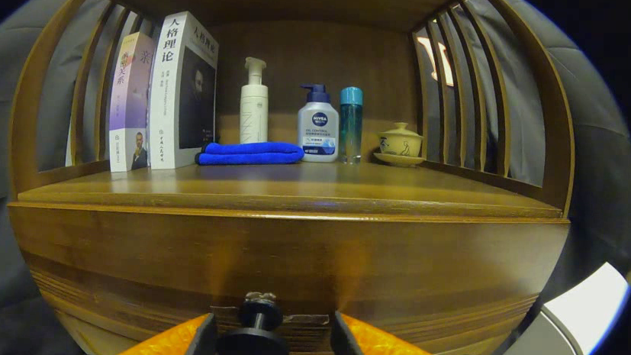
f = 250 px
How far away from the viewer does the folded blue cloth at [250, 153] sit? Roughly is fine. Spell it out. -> thirty-one centimetres
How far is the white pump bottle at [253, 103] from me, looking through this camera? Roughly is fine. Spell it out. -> thirty-six centimetres
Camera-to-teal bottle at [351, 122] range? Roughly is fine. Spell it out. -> thirty-eight centimetres
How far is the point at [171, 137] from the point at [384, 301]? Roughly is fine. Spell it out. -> twenty-nine centimetres
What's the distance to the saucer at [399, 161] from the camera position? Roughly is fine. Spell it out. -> thirty-nine centimetres
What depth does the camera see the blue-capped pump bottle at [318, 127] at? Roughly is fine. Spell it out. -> thirty-seven centimetres
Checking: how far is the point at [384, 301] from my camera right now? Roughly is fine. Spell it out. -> thirteen centimetres
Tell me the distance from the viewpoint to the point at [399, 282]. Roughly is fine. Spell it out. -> thirteen centimetres
